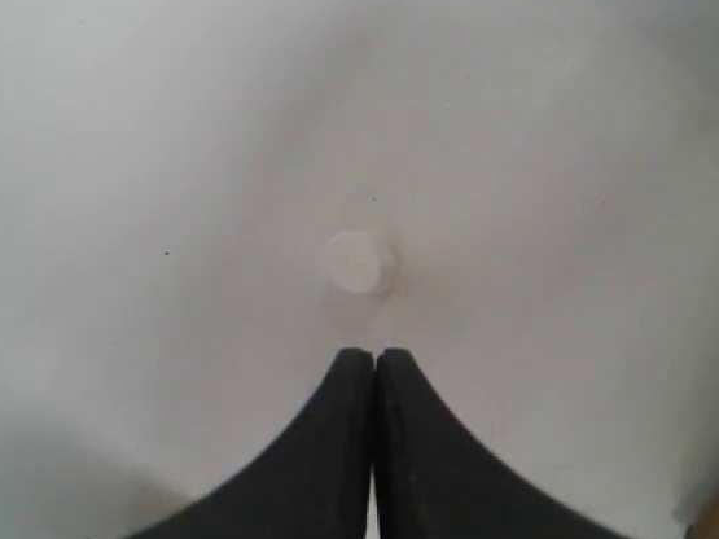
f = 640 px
Prompt: From the camera, how far is the spot at (61,14)?
Response: Approximately 24.8cm.

Prompt: Estimate the distance between the camera and the spot at (83,93).
Response: Approximately 24.5cm.

Prompt: Where along the depth axis is the spot at (182,504), counting from the camera?
Response: Approximately 23.4cm.

Prompt: Tell me how far into the scene the spot at (495,231) sits, measured from the camera.
Response: Approximately 21.5cm.

Prompt: Estimate depth: the spot at (64,456).
Response: Approximately 24.3cm.

